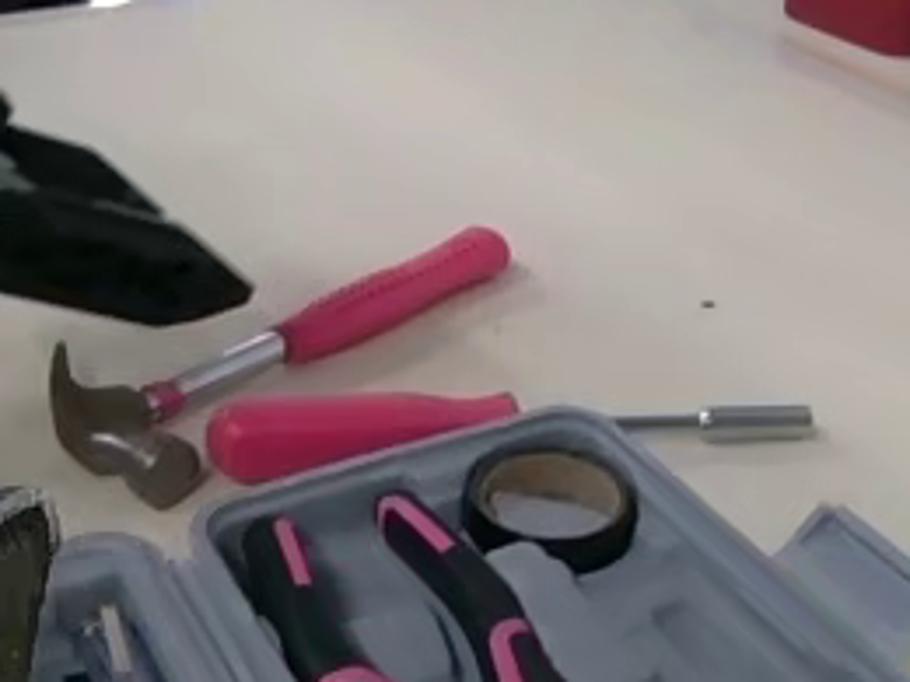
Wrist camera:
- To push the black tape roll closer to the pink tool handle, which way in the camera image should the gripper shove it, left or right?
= left
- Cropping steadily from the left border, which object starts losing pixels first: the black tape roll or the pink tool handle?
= the pink tool handle
